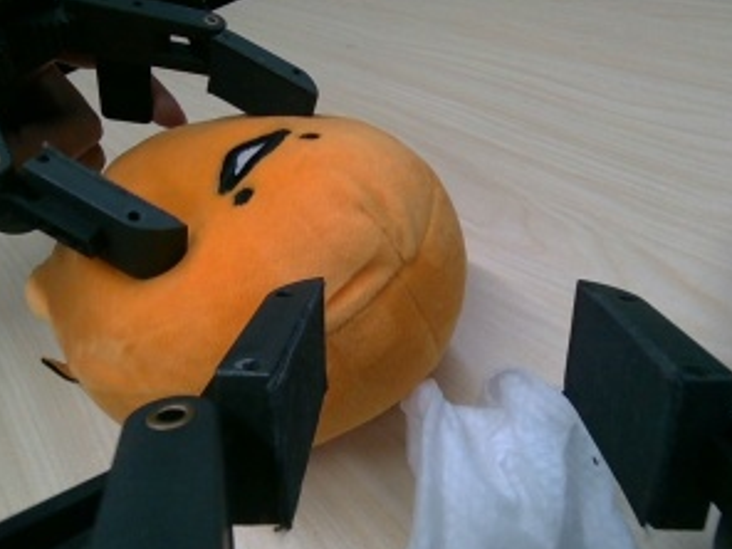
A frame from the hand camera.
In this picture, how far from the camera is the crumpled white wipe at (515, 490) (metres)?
It's about 0.139 m away.

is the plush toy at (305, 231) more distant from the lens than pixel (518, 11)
no

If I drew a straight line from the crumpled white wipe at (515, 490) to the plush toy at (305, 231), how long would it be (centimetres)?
About 8.7 cm apart.

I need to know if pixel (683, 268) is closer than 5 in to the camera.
no

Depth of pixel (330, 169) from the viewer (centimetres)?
Roughly 14.1 cm from the viewpoint.

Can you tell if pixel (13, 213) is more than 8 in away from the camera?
no

